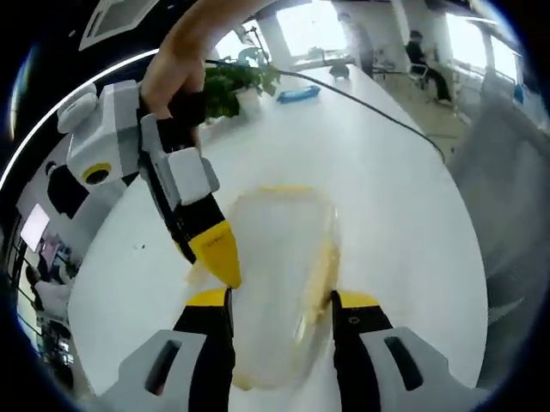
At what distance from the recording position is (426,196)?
19.3 centimetres

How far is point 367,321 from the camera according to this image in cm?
6.1

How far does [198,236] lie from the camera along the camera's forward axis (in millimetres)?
101

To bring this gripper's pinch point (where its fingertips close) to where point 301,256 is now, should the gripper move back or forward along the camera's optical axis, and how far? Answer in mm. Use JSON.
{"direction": "forward", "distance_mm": 79}

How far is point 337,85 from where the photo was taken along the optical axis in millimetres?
675

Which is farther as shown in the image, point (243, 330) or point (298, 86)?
point (298, 86)

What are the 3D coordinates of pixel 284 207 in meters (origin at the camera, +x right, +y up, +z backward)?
(0.006, -0.001, -0.263)

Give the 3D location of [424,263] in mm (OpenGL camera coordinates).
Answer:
(155, -62, -143)

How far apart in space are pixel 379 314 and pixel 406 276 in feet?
0.38

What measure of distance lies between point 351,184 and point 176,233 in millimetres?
234

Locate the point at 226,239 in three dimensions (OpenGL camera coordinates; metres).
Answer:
(-0.034, -0.021, -0.111)

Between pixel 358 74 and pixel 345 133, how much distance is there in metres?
0.85

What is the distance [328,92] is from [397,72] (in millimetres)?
4391

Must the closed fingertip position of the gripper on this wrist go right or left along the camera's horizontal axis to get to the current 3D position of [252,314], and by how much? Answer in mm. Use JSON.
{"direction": "left", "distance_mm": 28}

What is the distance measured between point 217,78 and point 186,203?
572mm

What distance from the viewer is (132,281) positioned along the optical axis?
0.25m

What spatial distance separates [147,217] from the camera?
386 millimetres

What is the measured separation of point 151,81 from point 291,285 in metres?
0.22

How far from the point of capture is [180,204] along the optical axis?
0.10 metres

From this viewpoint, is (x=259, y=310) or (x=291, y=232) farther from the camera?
(x=291, y=232)

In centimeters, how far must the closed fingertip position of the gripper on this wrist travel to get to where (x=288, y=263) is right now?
8.0

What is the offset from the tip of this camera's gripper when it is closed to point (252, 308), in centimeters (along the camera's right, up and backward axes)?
(-2.8, -6.2, -5.1)

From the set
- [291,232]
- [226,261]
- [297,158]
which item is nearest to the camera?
[226,261]

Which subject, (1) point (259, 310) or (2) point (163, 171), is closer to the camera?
(2) point (163, 171)

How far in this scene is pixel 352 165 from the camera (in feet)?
0.92

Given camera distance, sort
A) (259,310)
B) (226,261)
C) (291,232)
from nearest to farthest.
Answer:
(226,261) → (259,310) → (291,232)

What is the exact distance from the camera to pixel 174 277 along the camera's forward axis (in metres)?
0.23
